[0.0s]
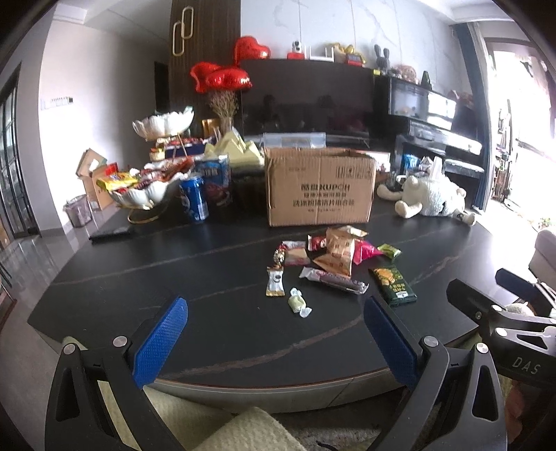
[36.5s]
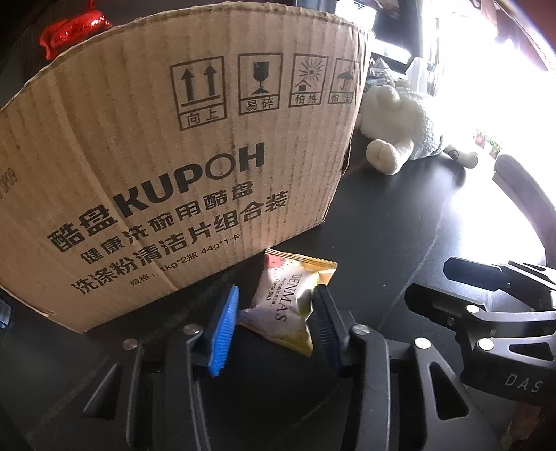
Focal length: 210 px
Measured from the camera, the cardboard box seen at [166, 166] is 2.7in away.
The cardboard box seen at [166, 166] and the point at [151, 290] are 3.4in apart.
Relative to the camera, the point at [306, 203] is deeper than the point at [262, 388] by 1.4in.
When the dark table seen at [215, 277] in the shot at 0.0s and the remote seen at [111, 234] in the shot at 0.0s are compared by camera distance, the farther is the remote.
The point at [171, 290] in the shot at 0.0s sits 12.2in from the camera.
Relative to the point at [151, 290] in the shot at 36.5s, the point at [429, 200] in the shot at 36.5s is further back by 3.9in.
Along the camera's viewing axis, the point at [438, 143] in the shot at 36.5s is 9.9in out.
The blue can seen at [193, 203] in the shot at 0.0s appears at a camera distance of 18.2in.
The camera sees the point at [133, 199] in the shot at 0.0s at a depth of 16.7in.
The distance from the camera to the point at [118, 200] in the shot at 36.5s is 2.5in.
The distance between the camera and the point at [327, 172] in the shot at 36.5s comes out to 4.9in.
